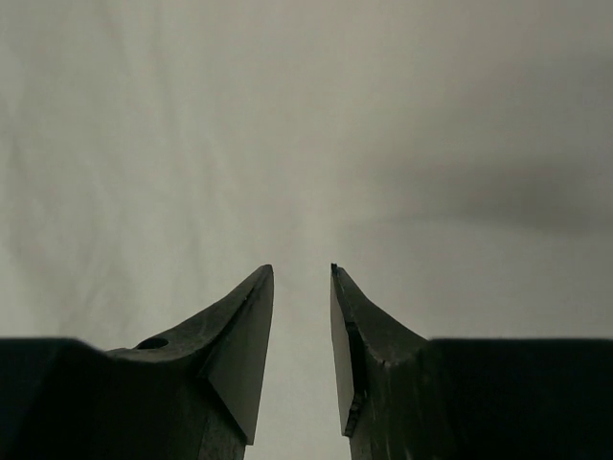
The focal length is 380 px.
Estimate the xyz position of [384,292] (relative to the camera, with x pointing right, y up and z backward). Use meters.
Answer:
(0.041, -0.038, -0.223)

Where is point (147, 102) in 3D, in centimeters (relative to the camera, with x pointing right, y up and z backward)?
(-9.6, 7.2, -21.3)

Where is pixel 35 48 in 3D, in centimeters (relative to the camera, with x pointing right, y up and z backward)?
(-16.0, 10.3, -21.4)

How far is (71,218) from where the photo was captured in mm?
240

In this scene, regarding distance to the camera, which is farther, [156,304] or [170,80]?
[156,304]

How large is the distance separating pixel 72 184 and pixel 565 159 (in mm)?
283

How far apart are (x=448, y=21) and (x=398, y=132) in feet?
0.19

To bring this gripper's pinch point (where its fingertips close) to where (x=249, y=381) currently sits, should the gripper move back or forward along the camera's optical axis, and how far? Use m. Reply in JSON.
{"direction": "back", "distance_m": 0.041}

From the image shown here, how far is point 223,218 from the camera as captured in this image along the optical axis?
0.23 m

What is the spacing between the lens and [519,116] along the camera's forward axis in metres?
0.19

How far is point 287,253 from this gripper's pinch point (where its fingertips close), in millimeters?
76

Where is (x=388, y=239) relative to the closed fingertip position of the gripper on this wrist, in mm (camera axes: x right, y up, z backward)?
(47, 12, -65)

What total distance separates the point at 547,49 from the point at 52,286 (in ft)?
1.07

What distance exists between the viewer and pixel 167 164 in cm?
22.1

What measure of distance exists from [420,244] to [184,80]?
16.0cm

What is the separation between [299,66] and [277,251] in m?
0.10

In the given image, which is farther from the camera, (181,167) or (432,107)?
(181,167)

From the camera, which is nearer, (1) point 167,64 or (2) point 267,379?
(1) point 167,64

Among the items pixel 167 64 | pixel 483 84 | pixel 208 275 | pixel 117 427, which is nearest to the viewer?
pixel 117 427

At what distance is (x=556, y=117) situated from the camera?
0.18 metres

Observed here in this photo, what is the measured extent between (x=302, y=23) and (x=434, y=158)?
0.10 m

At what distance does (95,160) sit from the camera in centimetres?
22.7

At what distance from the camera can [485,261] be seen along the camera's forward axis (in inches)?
8.24

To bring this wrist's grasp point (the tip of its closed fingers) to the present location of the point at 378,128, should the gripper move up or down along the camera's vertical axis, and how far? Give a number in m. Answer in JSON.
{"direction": "up", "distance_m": 0.071}

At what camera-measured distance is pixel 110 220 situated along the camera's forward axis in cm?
23.7

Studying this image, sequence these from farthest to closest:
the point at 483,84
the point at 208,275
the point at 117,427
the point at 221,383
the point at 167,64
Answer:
the point at 208,275, the point at 167,64, the point at 483,84, the point at 221,383, the point at 117,427

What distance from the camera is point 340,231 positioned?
0.22 meters
